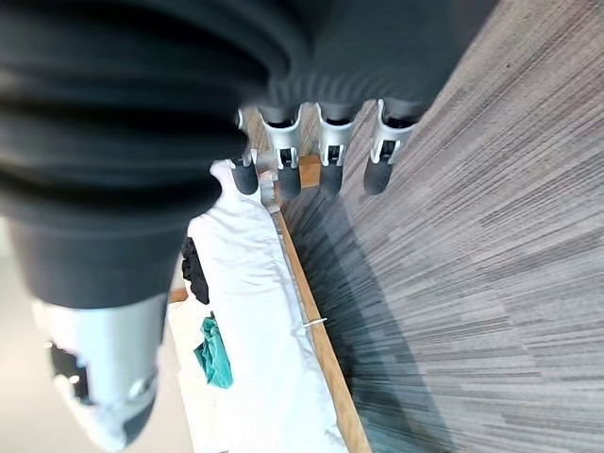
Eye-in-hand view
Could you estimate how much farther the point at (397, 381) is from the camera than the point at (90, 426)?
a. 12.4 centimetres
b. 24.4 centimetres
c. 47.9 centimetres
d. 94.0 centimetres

d

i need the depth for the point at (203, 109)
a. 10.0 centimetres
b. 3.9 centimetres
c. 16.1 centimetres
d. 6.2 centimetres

d

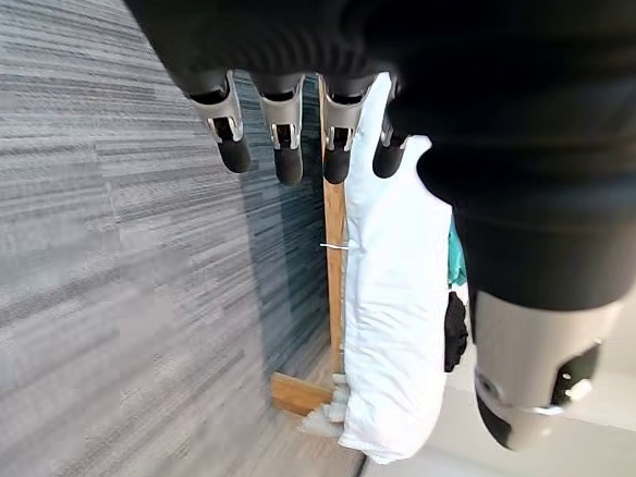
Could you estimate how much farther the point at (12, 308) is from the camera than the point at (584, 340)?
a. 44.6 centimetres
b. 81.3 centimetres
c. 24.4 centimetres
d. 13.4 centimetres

a

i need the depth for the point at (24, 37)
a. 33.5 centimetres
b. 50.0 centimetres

b

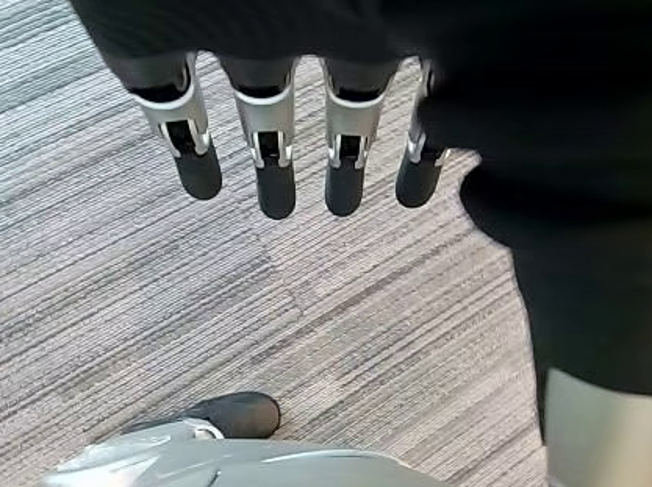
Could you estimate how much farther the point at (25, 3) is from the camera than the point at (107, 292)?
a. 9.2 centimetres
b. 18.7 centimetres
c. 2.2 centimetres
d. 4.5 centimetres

a

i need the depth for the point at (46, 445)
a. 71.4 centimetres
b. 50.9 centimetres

b

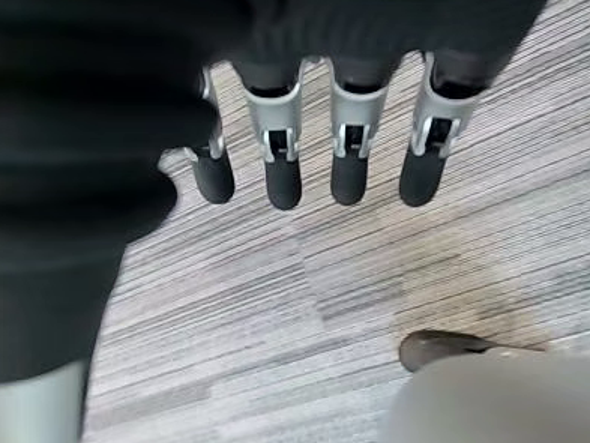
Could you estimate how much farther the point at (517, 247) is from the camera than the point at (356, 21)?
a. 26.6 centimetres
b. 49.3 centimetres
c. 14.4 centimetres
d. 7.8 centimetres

b

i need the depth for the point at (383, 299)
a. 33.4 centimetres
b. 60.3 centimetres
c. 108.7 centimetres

b

